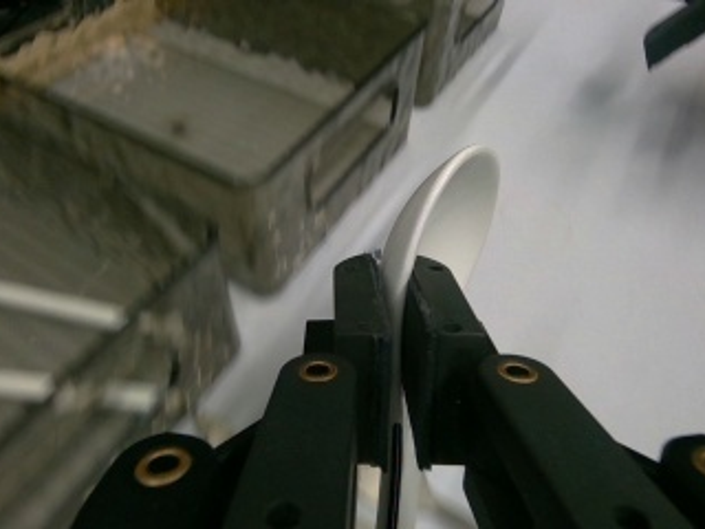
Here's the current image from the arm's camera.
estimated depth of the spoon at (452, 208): 17.7 centimetres
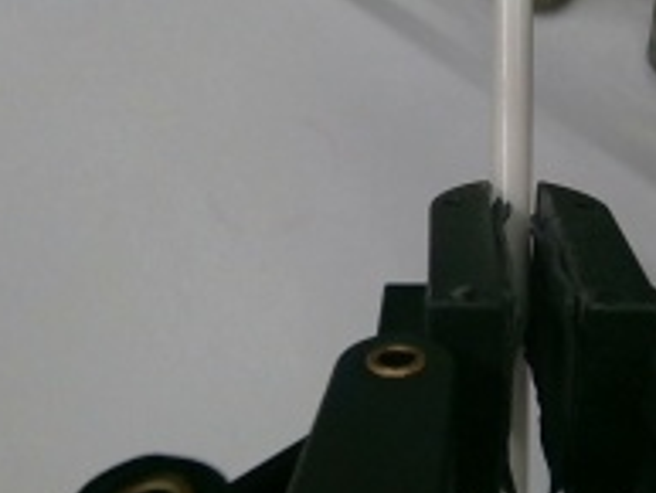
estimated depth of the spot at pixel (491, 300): 7.4 centimetres
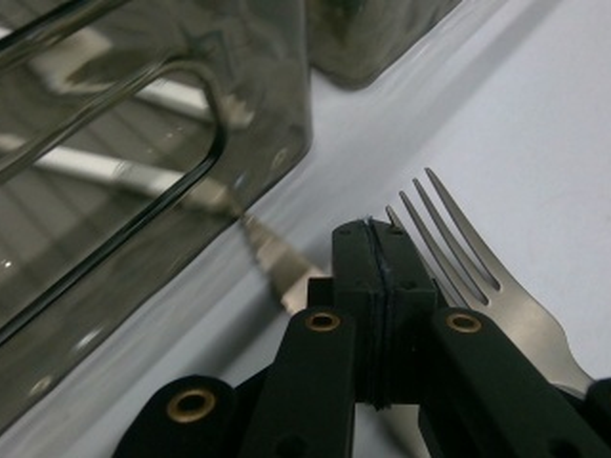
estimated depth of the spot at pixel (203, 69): 8.1 centimetres
